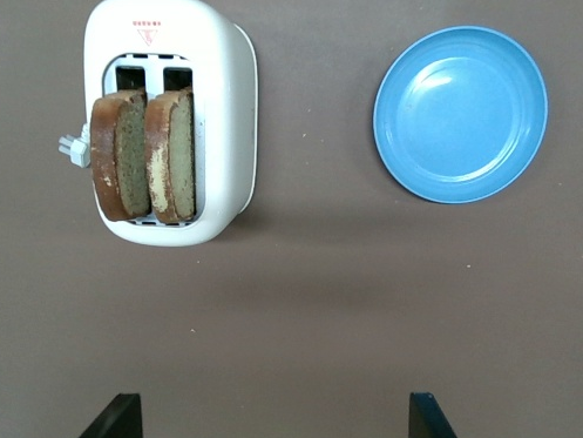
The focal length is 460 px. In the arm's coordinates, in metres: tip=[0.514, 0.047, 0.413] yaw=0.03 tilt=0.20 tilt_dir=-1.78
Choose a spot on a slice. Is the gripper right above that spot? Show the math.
Slice: at (117, 132)
Going straight down, the gripper lands at: (312, 185)
Offset right in the image ≈ -0.139 m
Offset up in the image ≈ 0.083 m
Image right, in the arm's axes = (cos(yaw), sin(yaw)) = (cos(0.03), sin(0.03)) = (1.000, 0.030)
Image up, in the arm's axes = (-sin(yaw), cos(yaw)) = (-0.030, 1.000)
Move = offset right · image right + offset up · image up = -0.139 · (1.000, 0.030) + 0.083 · (-0.030, 1.000) = (-0.141, 0.079) m
New position = tip + move = (0.514, 0.047) + (-0.141, 0.079) = (0.373, 0.126) m
Length of the move = √((-0.141)² + 0.079²) = 0.162 m
Lined up (within 0.02 m)? 0.162 ≥ 0.02, so no
